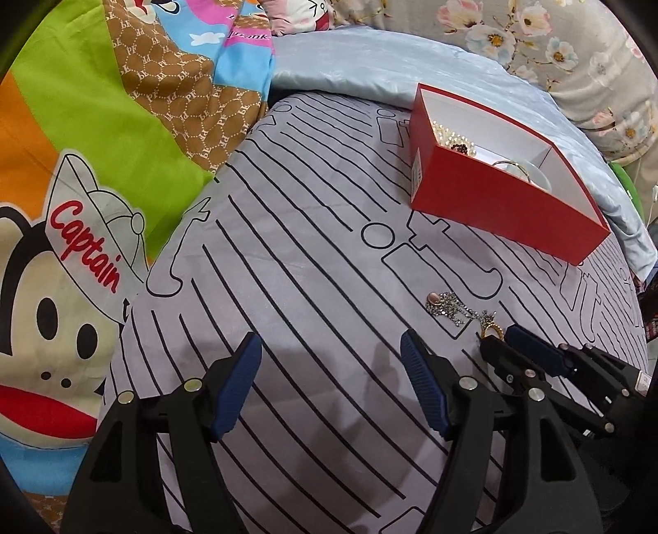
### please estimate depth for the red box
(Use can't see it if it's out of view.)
17.3 cm.

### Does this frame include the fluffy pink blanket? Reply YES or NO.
NO.

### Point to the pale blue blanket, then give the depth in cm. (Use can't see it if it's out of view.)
350,70, 31.3 cm

